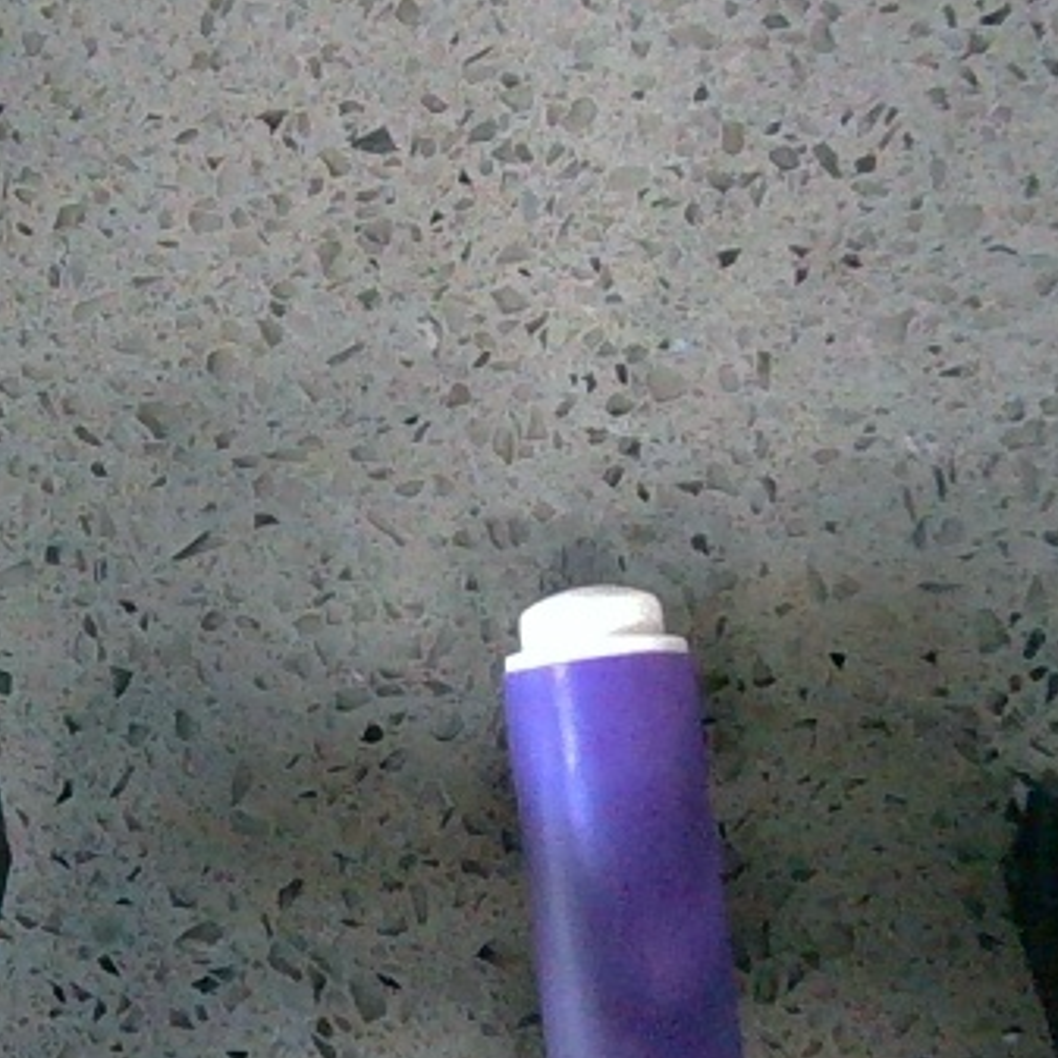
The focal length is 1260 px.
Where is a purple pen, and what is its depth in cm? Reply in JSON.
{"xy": [632, 984], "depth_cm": 9.3}
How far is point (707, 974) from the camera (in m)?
0.09
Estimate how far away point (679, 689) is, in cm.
9.6
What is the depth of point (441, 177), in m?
0.12
